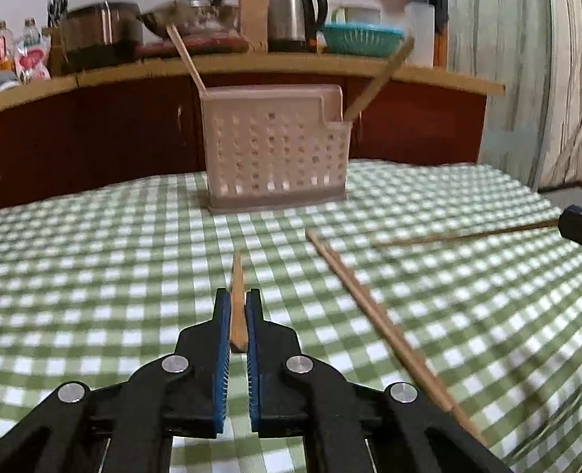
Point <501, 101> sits 1.370m from the camera.
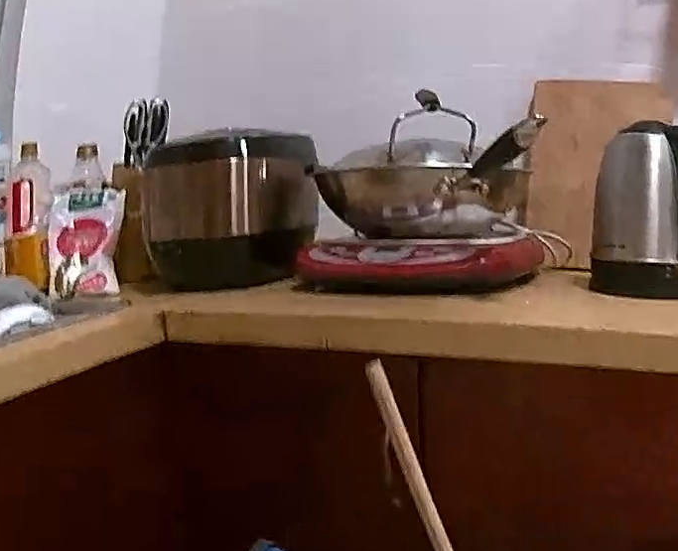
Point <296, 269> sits 0.837m from the camera.
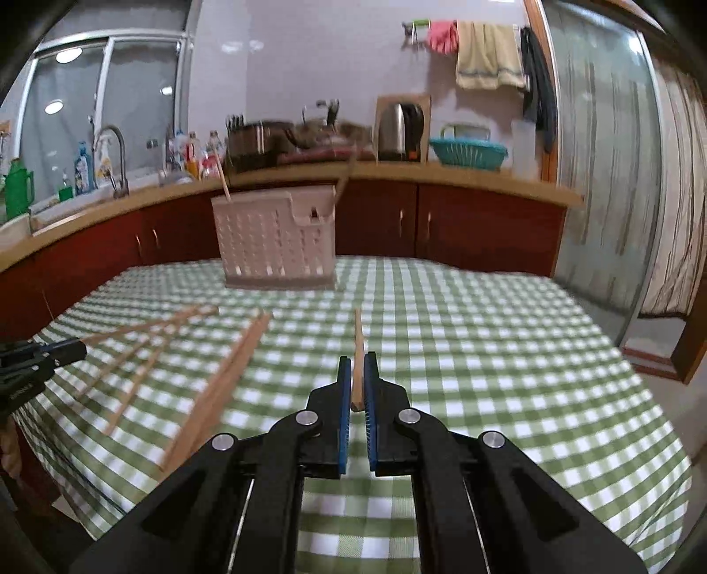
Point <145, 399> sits 0.192m from the camera.
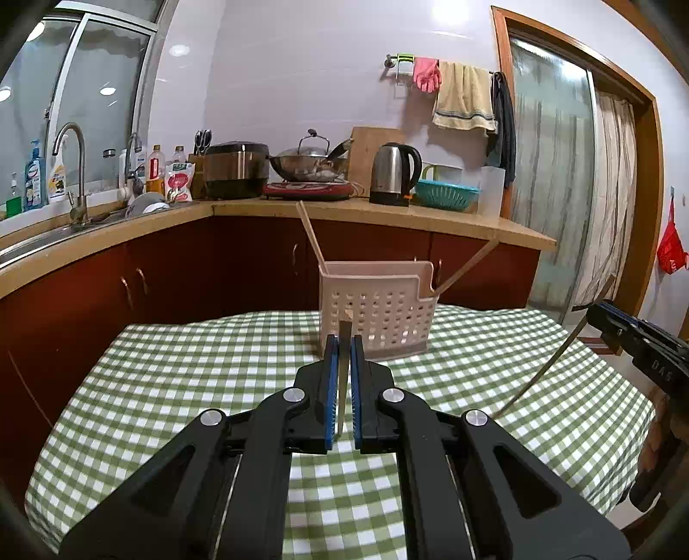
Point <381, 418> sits 0.073m from the camera.
